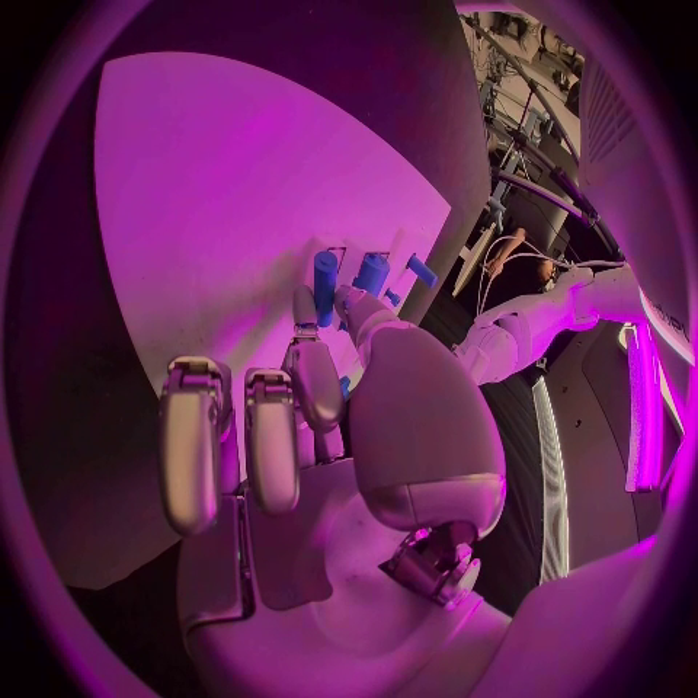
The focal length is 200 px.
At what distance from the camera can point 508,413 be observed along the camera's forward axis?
1425mm

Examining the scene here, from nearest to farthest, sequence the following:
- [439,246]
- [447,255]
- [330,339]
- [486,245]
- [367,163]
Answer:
[367,163] → [330,339] → [439,246] → [447,255] → [486,245]

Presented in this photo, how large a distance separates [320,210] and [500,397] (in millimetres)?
2124

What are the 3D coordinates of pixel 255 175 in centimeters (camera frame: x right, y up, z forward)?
(-4.0, 6.3, 7.0)

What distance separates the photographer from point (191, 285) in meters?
0.075

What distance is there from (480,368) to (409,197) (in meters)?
0.243

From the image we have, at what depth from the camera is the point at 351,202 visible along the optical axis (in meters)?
0.123

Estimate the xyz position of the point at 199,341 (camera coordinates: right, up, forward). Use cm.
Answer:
(-8.2, 0.3, 9.4)

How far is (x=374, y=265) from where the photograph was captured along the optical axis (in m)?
0.144

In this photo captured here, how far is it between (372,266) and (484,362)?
10.01 inches

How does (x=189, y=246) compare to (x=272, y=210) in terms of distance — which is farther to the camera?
(x=272, y=210)

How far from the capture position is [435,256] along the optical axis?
0.363 metres

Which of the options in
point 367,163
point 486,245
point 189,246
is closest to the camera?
point 189,246

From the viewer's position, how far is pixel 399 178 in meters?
0.141

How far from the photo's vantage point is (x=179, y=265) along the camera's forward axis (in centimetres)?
6.6

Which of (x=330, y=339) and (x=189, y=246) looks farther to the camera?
(x=330, y=339)

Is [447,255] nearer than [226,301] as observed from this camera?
No

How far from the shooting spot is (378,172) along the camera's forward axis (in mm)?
122

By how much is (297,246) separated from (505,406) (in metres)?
2.140

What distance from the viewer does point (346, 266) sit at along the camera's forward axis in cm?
14.0

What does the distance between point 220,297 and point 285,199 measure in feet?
0.178

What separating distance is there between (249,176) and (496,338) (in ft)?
1.230

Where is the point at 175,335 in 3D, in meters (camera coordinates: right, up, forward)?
(-0.088, 0.006, 0.080)
